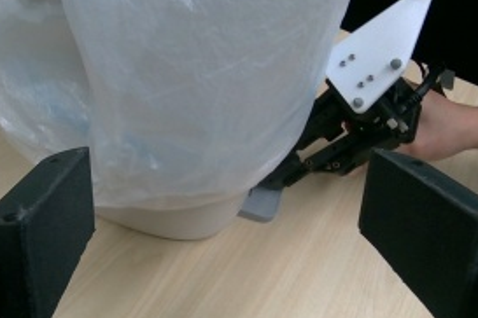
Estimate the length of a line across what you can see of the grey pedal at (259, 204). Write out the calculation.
Real span ≈ 3.0 cm
Opposite edges: (255, 219), (265, 189)
Span in the image = √((265 − 255)² + (219 − 189)²) = 32 px
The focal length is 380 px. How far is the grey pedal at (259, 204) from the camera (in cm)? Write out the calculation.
Depth = focal length × real span / span in the image = 380 × 3.0 / 32 = 35.6 cm
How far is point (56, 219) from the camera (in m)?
0.08
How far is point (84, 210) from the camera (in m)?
0.09
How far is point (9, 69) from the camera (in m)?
0.20
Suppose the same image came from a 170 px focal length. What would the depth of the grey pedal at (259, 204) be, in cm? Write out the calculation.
Depth = focal length × real span / span in the image = 170 × 3.0 / 32 = 15.9 cm
